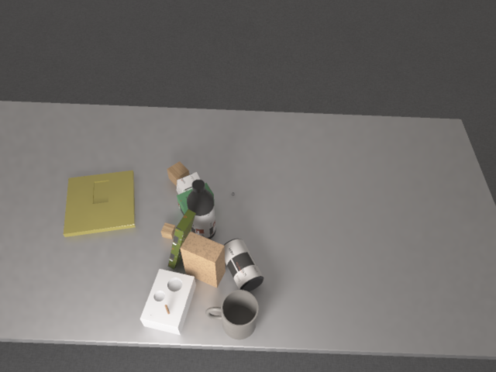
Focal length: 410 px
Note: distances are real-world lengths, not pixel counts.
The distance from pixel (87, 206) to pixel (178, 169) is 11 in.
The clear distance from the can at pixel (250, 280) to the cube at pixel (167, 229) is 6 in.
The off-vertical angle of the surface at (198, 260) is 1 degree.
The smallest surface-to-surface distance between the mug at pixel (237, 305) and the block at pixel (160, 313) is 2 in.
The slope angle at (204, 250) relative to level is 0 degrees.
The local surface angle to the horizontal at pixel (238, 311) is 0 degrees.
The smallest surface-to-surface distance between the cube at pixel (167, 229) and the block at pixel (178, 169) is 5 in.
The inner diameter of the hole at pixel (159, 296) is 1 in.
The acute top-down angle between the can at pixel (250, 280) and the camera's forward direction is 29 degrees.
